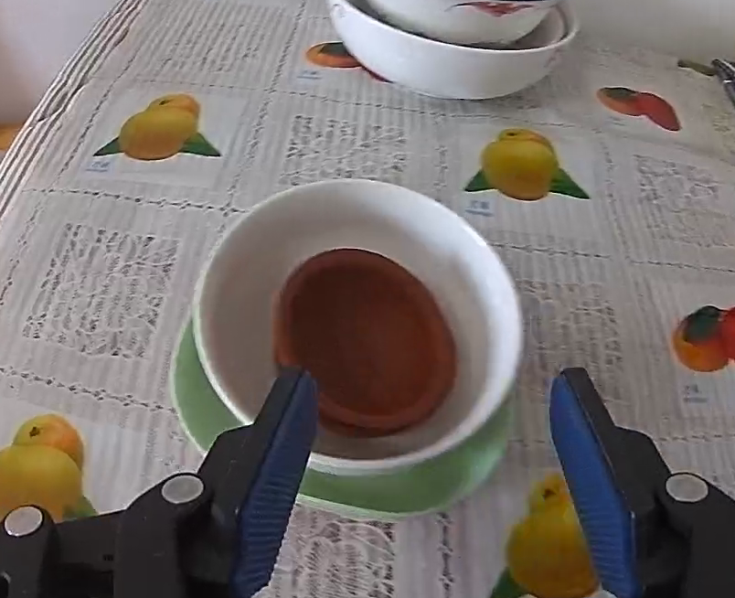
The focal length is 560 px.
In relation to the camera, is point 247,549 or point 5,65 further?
point 5,65

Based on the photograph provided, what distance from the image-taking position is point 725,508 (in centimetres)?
6.5

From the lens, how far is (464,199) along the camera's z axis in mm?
342

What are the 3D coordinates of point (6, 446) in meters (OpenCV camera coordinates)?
(-0.177, 0.076, 0.227)

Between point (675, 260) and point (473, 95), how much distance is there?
181 mm

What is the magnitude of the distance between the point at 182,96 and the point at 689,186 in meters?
0.384

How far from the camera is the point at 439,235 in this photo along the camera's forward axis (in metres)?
0.236

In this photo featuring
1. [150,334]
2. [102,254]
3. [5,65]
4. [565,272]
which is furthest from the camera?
[5,65]

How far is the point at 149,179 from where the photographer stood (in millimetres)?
327

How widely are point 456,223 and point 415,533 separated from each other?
0.446ft

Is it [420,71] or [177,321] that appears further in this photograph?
[420,71]

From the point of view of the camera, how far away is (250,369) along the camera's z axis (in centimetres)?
20.2

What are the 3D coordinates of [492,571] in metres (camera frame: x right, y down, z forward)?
(0.051, 0.121, 0.222)

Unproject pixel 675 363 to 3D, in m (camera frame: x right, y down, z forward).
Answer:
(0.175, 0.041, 0.288)

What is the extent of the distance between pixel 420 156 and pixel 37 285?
9.83 inches

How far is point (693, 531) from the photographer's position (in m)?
0.063

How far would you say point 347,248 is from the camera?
235mm

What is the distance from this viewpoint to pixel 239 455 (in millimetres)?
90

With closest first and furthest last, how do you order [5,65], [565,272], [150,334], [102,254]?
[150,334] → [102,254] → [565,272] → [5,65]

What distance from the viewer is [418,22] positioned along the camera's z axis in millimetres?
341

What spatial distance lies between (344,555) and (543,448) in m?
0.108

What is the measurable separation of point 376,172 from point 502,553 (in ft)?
0.761
